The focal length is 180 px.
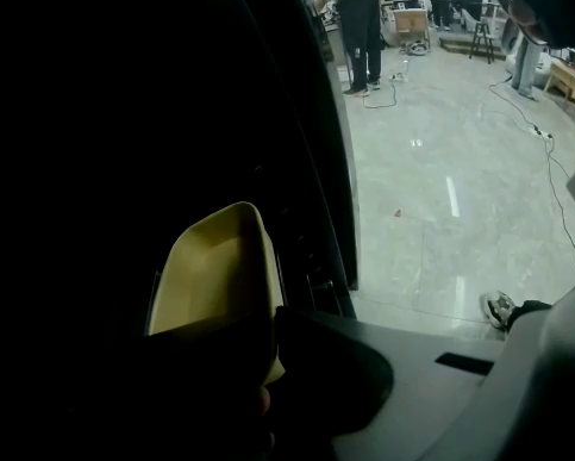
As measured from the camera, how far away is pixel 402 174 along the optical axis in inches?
35.24

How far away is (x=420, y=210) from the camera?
75.7cm

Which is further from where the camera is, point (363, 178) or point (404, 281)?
point (363, 178)

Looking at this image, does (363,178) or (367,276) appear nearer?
(367,276)

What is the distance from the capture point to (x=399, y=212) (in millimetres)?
793

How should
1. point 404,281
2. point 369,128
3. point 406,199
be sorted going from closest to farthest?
point 404,281 < point 406,199 < point 369,128

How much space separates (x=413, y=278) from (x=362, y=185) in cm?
54.3

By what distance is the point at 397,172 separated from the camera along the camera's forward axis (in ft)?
3.004

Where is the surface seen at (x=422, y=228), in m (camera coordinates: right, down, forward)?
(0.595, -0.006, 0.713)

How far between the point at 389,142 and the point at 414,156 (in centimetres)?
20.9

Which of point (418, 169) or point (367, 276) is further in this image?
point (418, 169)

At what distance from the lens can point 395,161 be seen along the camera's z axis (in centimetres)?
95.7

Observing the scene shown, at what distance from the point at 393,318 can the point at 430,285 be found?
7.56 inches

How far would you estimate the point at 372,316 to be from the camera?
1.982ft

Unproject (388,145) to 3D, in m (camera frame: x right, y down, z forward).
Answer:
(0.667, -0.540, 1.041)

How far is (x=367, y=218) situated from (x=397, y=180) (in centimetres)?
30.2

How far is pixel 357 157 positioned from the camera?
1070mm

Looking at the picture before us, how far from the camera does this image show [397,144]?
40.45 inches

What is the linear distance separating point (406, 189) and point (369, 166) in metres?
0.269

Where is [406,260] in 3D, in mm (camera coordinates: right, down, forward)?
(482, 122, 670)

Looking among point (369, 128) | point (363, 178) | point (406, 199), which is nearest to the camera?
point (406, 199)

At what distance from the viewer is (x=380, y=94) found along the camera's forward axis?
55.89 inches

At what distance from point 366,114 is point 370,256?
1261mm
